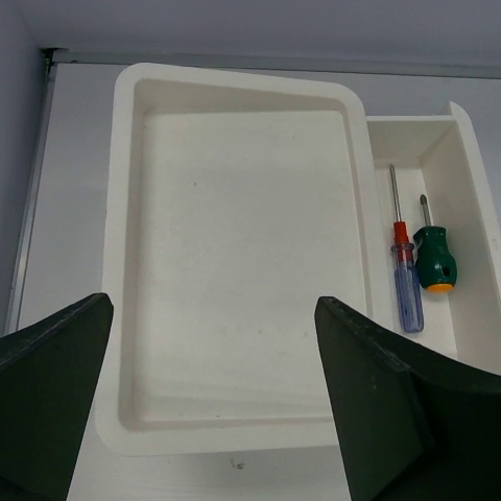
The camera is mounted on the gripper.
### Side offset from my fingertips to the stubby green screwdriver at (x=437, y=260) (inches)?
right: 7.4

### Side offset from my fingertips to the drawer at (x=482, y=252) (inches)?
right: 8.3

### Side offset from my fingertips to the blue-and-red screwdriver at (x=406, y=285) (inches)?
right: 6.5

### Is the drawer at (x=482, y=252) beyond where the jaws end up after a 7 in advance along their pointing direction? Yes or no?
No.

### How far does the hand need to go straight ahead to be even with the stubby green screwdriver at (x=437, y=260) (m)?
0.142

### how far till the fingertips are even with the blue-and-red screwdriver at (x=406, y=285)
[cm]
12.9

